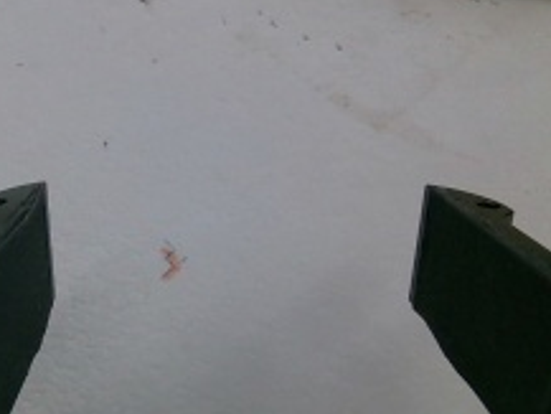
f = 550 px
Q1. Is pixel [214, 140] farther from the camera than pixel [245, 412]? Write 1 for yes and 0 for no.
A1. 1

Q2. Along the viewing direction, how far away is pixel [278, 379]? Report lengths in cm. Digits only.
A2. 14.7

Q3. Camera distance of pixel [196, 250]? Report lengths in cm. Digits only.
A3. 16.7

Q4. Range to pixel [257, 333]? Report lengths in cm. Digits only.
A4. 15.4

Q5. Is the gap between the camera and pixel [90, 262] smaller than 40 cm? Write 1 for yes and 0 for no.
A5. 1

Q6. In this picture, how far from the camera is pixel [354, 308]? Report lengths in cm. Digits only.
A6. 16.2

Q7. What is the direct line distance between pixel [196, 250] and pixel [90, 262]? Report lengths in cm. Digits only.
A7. 3.2

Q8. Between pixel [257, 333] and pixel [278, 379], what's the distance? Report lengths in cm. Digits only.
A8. 1.3

